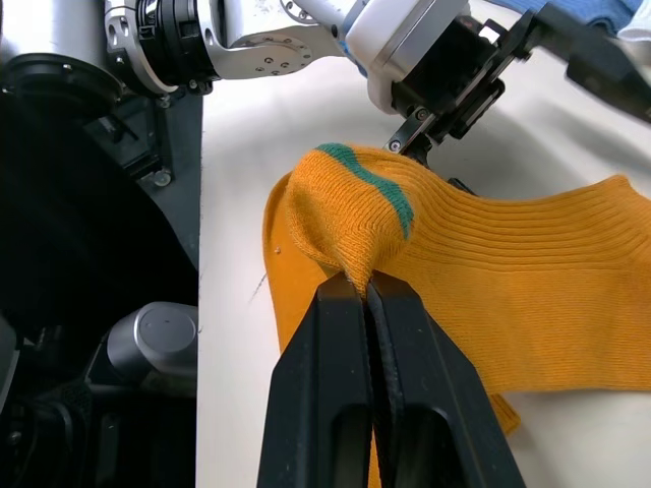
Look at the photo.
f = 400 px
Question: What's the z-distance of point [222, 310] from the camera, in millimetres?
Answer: Looks like 235 mm.

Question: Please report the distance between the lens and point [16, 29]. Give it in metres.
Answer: The depth is 0.229 m.

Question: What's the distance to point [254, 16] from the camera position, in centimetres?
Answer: I'd estimate 22.5 cm.

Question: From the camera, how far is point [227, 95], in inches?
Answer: Point [227, 95] sits about 15.8 in away.

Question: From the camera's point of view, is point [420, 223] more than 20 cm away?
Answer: no

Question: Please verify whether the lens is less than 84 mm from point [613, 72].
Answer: no

